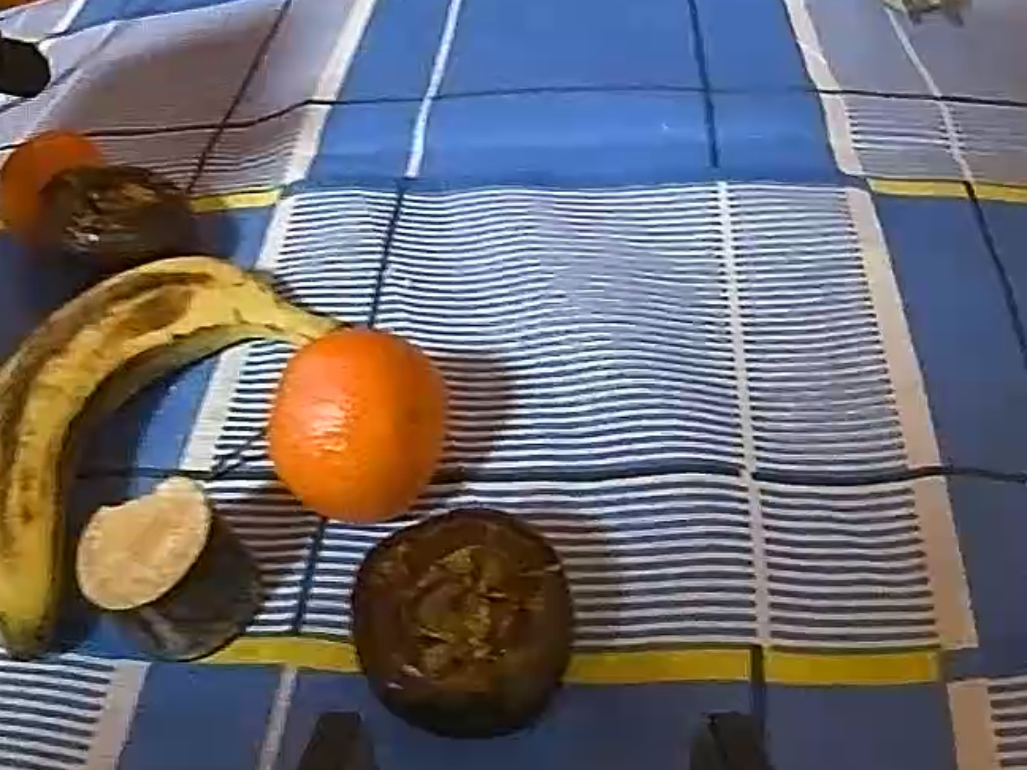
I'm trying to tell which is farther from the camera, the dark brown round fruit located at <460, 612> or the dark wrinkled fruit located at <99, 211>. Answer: The dark wrinkled fruit.
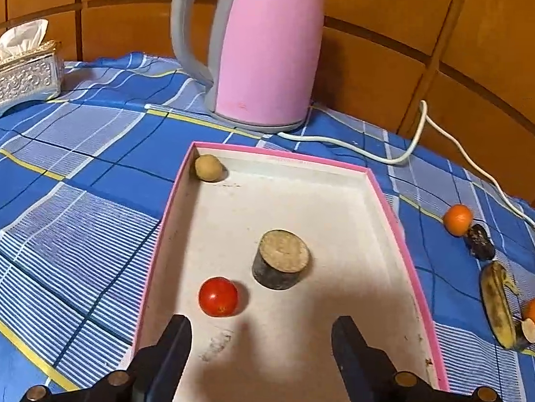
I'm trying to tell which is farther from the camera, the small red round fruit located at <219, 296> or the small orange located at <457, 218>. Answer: The small orange.
